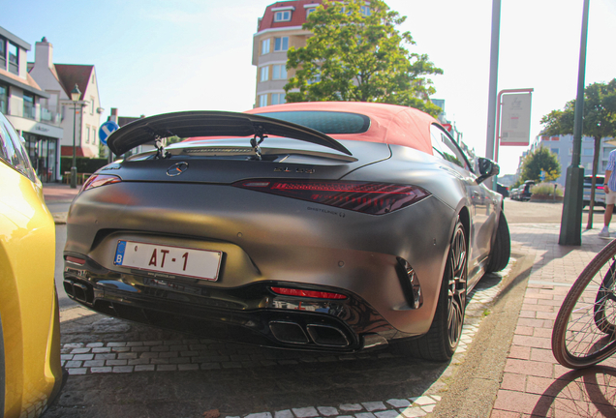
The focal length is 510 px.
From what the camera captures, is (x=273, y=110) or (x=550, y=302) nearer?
(x=273, y=110)

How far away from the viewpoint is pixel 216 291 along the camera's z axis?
6.95 feet

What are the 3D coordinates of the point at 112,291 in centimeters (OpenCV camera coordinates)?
(-89, 38, 234)

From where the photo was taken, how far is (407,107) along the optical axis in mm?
3463

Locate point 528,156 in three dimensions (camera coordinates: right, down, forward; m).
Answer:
(33.88, -8.12, 78.44)

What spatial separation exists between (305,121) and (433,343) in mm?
1460

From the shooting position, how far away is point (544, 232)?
35.4 ft

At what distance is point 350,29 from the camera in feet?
90.9

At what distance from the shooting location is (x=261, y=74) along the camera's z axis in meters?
60.5

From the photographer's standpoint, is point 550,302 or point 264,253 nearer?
point 264,253

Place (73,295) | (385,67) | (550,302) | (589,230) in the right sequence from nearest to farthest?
(73,295), (550,302), (589,230), (385,67)

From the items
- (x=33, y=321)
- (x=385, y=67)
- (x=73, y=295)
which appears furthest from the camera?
(x=385, y=67)

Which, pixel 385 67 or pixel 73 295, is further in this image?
pixel 385 67

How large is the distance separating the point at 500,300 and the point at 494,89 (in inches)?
216

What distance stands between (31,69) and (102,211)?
5872 cm

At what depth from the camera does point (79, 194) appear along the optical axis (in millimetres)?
2674

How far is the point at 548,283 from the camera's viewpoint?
16.2 feet

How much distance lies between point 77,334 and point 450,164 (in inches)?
98.6

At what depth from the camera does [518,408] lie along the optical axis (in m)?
2.18

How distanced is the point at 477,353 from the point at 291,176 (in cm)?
162

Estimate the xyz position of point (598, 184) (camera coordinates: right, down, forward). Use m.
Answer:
(13.26, -1.13, 23.33)

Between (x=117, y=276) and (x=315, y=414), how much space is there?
1.07 meters

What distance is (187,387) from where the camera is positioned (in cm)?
232
